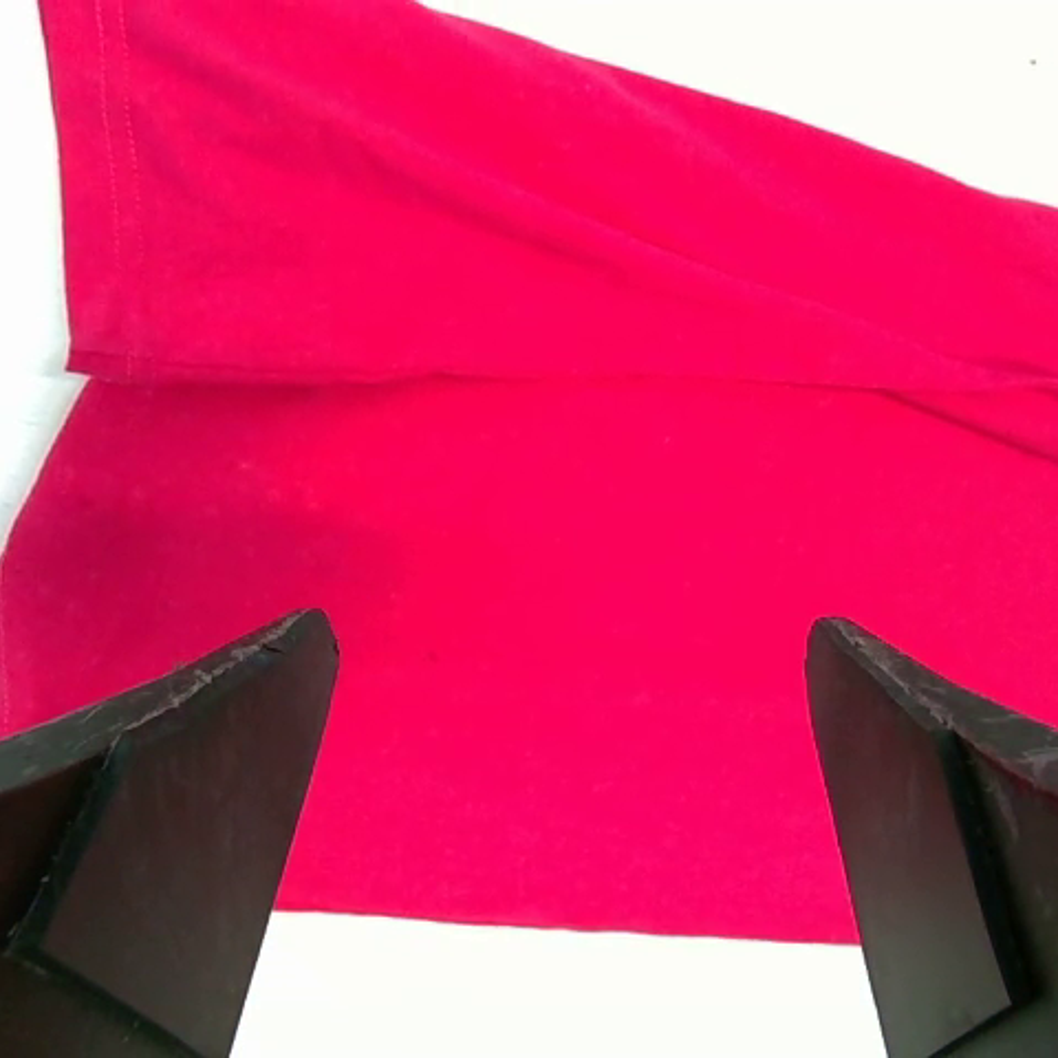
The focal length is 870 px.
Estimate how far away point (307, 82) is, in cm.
26.7
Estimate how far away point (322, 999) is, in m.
0.317
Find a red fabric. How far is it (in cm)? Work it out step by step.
Pixel: (649, 375)
Edges: (614, 926), (719, 102)
Size in the image = √((719 - 614)² + (926 - 102)²) = 831 px
Real size ≈ 31.2 cm
Distance = focal length · real size / size in the image = 870 · 31.2 / 831 = 32.7 cm
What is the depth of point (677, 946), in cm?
35.1
